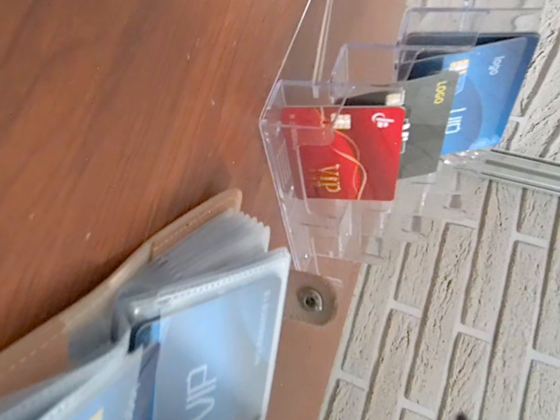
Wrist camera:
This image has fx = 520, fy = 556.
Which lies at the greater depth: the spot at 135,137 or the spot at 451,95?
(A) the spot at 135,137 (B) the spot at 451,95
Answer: B
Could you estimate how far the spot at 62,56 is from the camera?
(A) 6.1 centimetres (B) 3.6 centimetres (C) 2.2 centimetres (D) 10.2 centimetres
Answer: D
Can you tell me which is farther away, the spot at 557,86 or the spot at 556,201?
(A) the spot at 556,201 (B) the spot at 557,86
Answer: A
